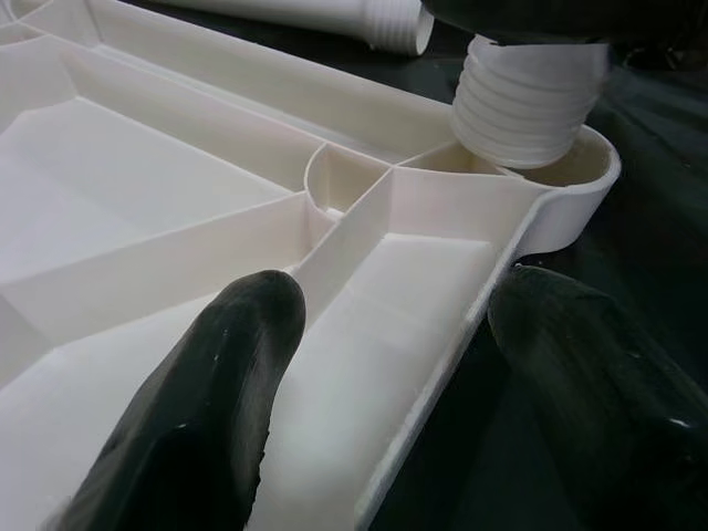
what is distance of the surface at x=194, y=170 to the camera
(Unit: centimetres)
Approximately 20.8 cm

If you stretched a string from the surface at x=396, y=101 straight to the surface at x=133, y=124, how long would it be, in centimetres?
Approximately 13.9 cm

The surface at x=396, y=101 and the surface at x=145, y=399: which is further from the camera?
The surface at x=396, y=101

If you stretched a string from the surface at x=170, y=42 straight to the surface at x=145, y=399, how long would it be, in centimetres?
Approximately 26.6 cm

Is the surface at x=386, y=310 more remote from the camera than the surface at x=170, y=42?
No

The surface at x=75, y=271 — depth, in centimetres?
Approximately 13.1 cm

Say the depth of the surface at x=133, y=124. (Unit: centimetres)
Approximately 23.4 cm

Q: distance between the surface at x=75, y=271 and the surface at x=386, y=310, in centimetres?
Approximately 9.8 cm

